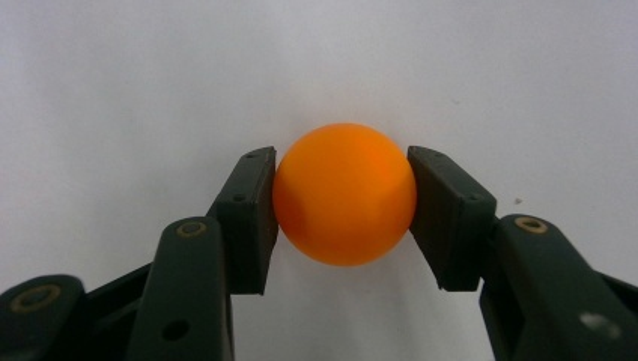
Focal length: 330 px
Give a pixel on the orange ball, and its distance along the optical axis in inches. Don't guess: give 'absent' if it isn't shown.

(343, 194), 3in

